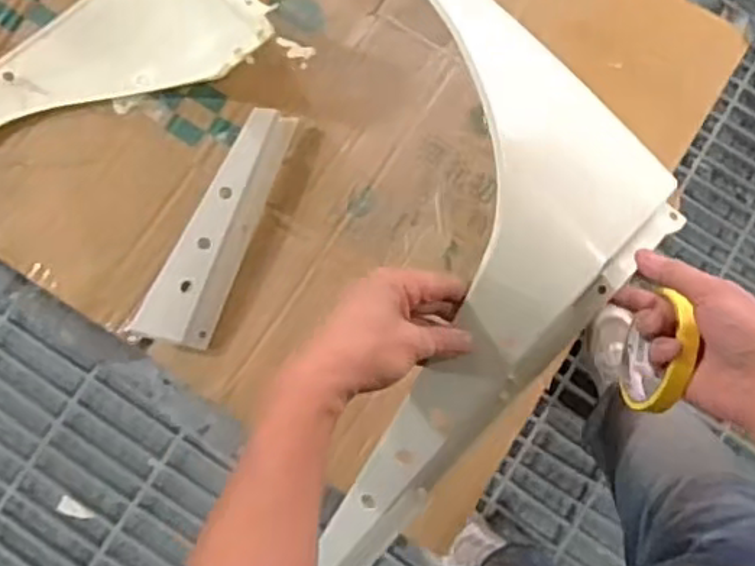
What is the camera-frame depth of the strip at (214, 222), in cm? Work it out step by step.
Opposite edges: (295, 118), (163, 342)
Physical size across the line of sight ≈ 25.4 cm
Size in pixels = √((295 - 163)² + (342 - 118)²) = 260 px
Focal length ≈ 830 px
Depth = focal length · physical size / size in pixels = 830 · 25.4 / 260 = 81.1 cm
